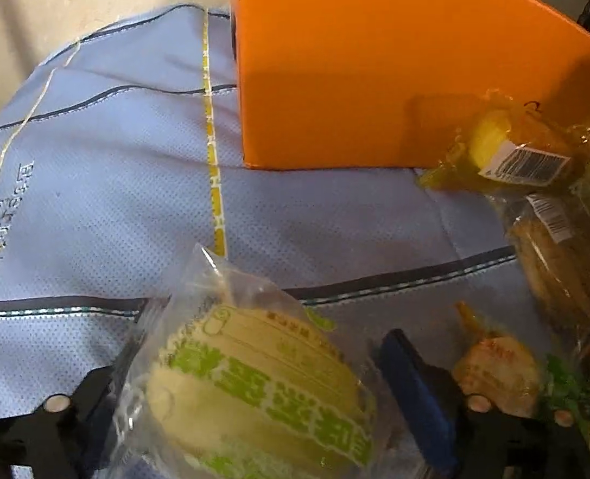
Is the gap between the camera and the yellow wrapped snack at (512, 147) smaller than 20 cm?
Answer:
yep
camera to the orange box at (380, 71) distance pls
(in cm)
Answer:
12.4 cm
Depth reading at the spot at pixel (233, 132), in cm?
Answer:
18.5 cm
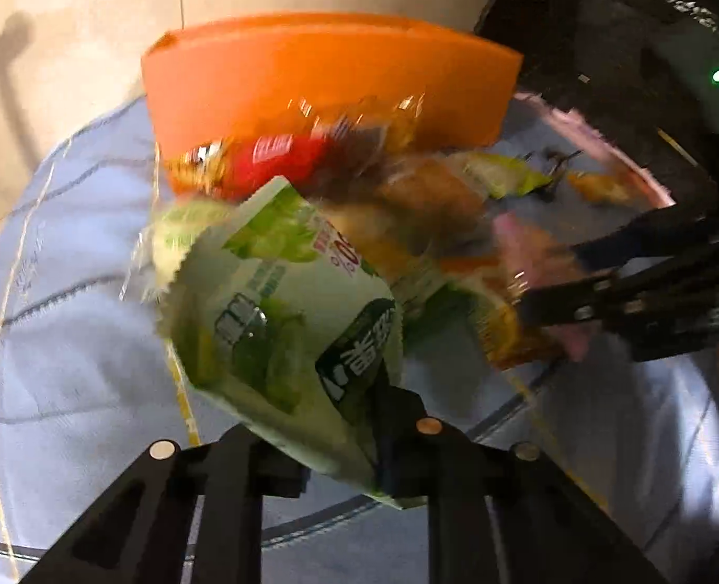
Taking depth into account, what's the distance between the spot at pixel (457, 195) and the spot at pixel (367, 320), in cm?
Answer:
14.2 cm
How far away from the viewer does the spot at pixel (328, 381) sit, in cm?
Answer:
7.8 cm
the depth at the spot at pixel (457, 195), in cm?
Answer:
19.8 cm
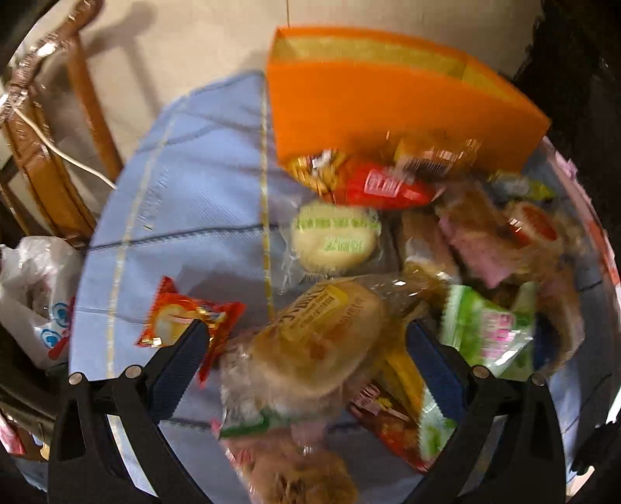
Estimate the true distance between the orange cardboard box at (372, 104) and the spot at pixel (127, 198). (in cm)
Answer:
27.9 cm
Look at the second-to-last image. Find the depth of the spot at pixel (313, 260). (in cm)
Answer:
8.4 cm
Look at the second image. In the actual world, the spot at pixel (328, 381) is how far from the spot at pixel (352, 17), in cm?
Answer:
43.9 cm
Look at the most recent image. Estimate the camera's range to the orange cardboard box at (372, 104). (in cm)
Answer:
17.2 cm
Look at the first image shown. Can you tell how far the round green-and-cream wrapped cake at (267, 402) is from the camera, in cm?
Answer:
6.8 cm
